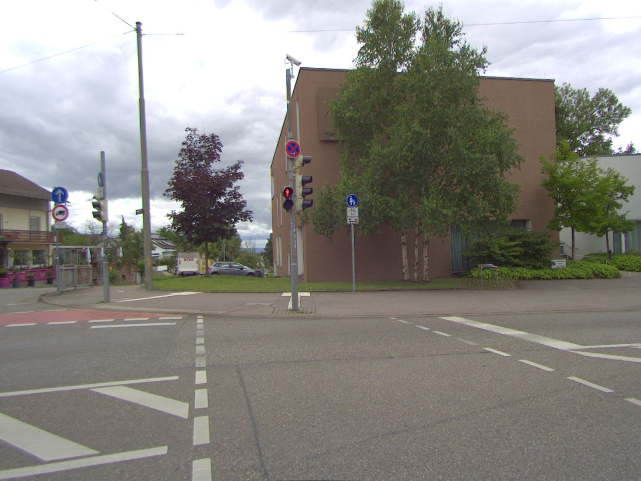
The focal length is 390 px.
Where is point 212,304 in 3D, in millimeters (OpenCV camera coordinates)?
(-2767, 1586, 10112)

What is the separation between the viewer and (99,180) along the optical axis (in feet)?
37.2

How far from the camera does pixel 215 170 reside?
68.6 feet

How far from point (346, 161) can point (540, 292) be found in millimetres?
8427

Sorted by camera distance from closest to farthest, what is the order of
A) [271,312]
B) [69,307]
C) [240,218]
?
[271,312] < [69,307] < [240,218]

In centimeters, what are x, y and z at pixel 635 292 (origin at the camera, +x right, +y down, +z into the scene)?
(1026, 162, 1289)

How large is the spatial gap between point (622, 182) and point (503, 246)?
37.9ft

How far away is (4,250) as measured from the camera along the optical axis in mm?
34889

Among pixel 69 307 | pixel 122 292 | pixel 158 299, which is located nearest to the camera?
pixel 69 307

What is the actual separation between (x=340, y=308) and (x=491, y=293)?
5.46m

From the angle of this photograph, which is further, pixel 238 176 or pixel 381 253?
pixel 238 176

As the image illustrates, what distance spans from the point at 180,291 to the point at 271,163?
2579 centimetres

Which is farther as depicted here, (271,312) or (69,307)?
(69,307)

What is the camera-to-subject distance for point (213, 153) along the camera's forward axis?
2168 centimetres

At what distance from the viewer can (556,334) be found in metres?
6.70

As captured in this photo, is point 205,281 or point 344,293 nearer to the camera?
point 344,293

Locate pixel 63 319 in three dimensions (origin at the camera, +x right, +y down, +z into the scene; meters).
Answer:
(-5.34, 1.58, 8.14)

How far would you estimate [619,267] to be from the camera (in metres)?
21.2

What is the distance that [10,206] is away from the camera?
35408 millimetres

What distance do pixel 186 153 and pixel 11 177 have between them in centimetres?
2777

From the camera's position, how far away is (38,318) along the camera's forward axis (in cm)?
833

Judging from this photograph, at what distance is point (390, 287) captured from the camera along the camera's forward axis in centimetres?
1375

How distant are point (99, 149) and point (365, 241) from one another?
39.9 feet
